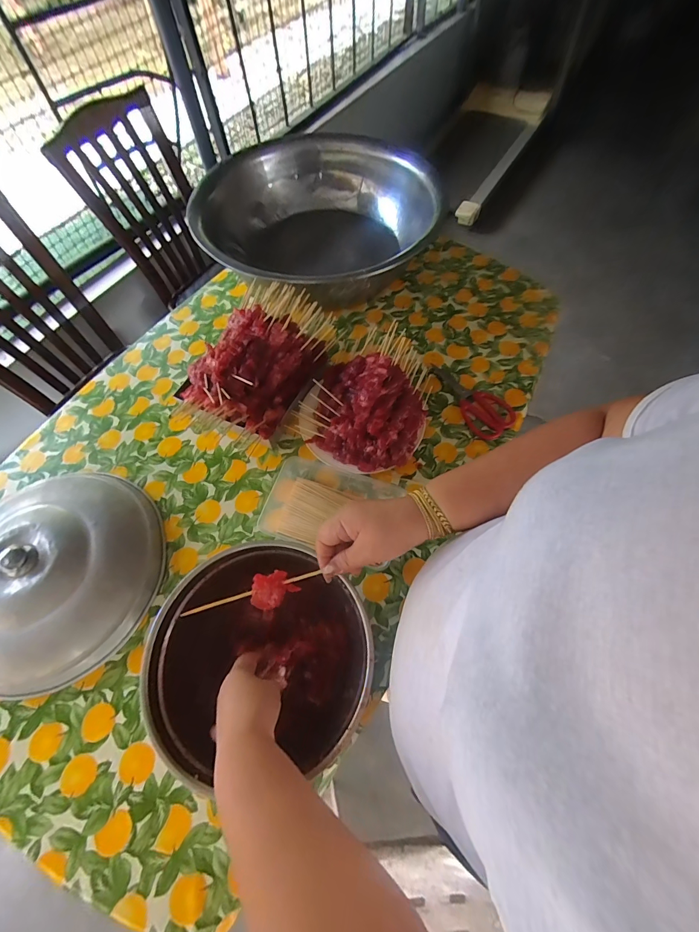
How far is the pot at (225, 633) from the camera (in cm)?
49.1
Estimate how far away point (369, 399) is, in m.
0.662
